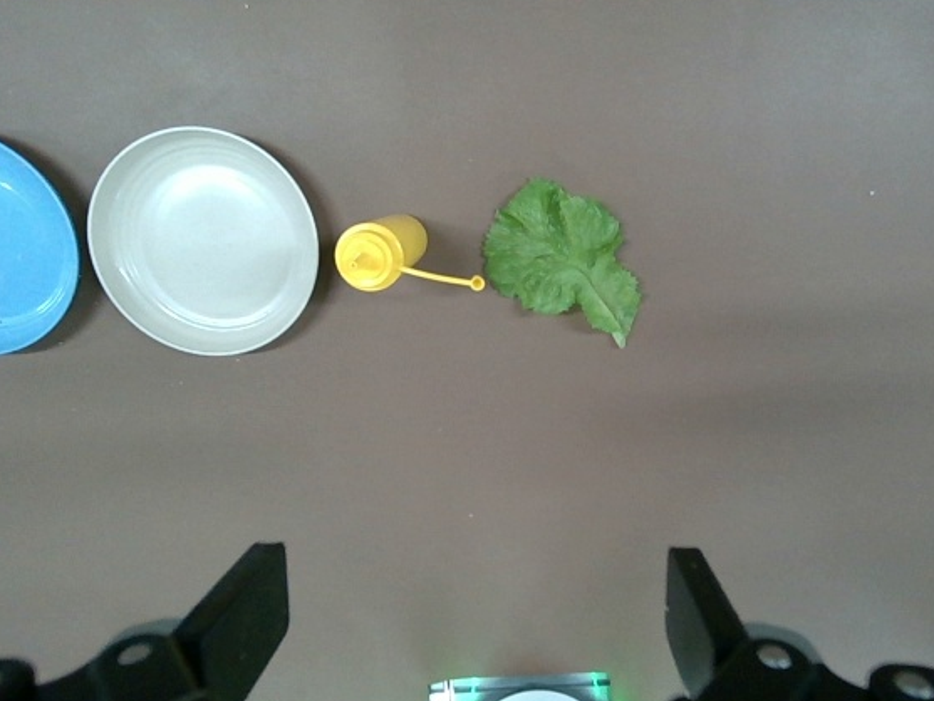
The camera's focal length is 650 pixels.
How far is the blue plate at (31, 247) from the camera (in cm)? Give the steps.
Actual size ≈ 15.4 cm
Edges: (31, 166), (31, 344)
Size in pixels = 344 - 166 = 178 px
Depth = focal length · actual size / size in pixels = 650 · 15.4 / 178 = 56.2 cm
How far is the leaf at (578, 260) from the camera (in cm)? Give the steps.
Actual size ≈ 14.2 cm
Edges: (492, 225), (637, 285)
Size in pixels = √((637 - 492)² + (285 - 225)²) = 157 px
Depth = focal length · actual size / size in pixels = 650 · 14.2 / 157 = 58.8 cm
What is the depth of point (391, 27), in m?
0.544
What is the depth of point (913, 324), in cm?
61.7
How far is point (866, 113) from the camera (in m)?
0.569
